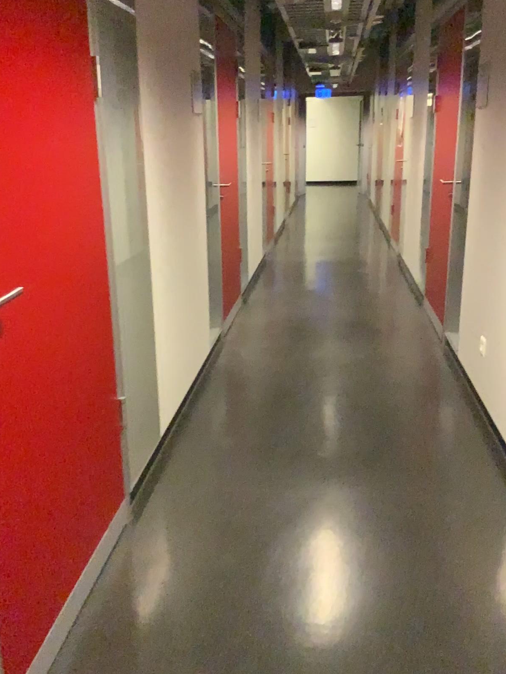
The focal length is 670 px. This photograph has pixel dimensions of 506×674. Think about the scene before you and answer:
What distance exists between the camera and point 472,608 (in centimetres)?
205

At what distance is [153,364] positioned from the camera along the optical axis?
9.51ft

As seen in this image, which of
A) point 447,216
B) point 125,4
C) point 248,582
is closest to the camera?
point 248,582

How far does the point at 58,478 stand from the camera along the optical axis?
190cm

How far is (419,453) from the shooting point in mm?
3023

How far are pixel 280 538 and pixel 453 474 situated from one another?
2.82 feet

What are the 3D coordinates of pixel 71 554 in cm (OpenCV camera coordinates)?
(-54, 65, 202)

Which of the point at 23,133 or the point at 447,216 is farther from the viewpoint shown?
the point at 447,216

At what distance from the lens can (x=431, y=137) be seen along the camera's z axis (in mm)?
4853

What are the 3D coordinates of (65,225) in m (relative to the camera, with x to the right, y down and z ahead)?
(-0.53, -0.32, 1.90)

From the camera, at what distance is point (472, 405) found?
3.46 metres

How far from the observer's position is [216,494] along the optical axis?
2724 millimetres

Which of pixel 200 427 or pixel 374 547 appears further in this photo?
pixel 200 427

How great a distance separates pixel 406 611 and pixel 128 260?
4.92ft

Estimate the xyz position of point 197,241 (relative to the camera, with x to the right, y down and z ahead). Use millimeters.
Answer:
(-335, -580, 4070)

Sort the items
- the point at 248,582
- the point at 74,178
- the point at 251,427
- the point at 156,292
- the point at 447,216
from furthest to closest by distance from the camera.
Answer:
1. the point at 447,216
2. the point at 251,427
3. the point at 156,292
4. the point at 248,582
5. the point at 74,178

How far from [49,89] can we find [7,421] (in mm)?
865

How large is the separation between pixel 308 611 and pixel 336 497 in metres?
0.68

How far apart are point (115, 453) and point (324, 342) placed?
7.72ft

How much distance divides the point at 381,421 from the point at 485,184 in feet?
4.08

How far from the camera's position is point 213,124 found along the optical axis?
435 cm

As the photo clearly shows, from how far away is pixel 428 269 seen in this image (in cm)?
481

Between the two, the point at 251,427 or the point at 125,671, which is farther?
the point at 251,427
